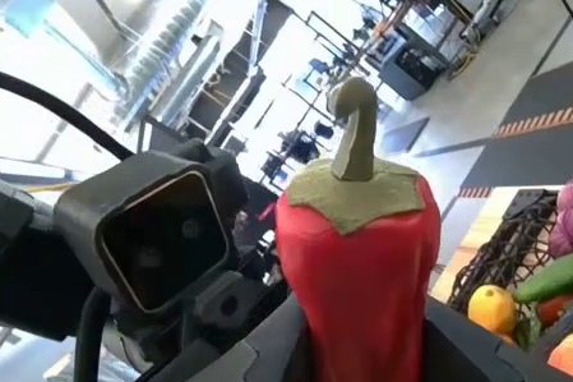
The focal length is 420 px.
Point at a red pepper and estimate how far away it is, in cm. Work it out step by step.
Position in the image: (357, 300)
Opposite edges: (282, 268), (431, 268)
Size in the image = 431 − 282 = 149 px
Real size ≈ 2.9 cm
Distance from the camera = focal length × real size ÷ size in the image = 420 × 2.9 ÷ 149 = 8.2 cm
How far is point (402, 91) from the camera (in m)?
5.206
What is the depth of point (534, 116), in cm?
260.7
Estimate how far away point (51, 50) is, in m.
3.237
